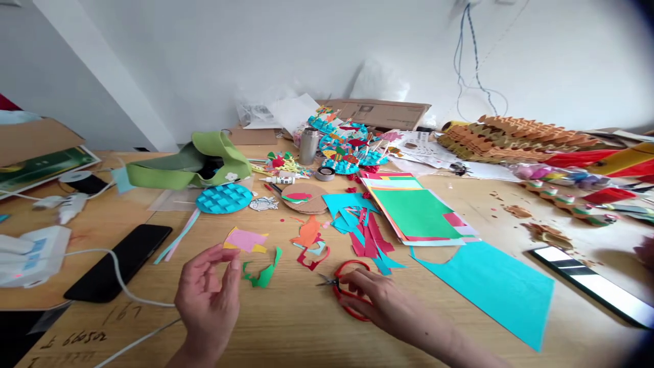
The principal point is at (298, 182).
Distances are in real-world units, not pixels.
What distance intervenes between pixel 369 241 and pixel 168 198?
1.883ft

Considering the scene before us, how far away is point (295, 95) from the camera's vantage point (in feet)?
2.798

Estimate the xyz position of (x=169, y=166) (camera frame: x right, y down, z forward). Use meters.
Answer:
(-0.321, -0.054, 0.398)

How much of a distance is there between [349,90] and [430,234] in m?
0.989

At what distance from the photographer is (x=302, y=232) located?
396 mm

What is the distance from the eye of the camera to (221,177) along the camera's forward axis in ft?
1.390

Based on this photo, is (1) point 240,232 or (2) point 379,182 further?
(2) point 379,182

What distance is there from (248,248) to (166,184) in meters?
0.263

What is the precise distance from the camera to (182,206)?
449 millimetres

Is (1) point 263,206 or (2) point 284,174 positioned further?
(2) point 284,174

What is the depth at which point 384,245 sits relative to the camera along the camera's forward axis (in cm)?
38.1

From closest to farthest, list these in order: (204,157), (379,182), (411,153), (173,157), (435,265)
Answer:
(435,265) < (173,157) < (204,157) < (379,182) < (411,153)

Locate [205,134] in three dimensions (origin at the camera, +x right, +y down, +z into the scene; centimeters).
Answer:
(-18.4, -12.9, 31.5)

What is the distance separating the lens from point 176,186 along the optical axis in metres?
0.369

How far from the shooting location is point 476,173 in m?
0.682

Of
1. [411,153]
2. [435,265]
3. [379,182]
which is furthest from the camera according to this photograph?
[411,153]

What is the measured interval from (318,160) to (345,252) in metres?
0.456

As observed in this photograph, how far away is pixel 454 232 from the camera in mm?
413

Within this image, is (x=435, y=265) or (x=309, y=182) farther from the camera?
(x=309, y=182)

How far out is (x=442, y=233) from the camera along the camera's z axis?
0.411 metres

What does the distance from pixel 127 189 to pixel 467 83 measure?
1501 millimetres

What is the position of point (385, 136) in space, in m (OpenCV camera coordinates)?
(0.323, -0.231, 0.595)

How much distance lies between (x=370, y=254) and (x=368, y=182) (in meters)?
0.299
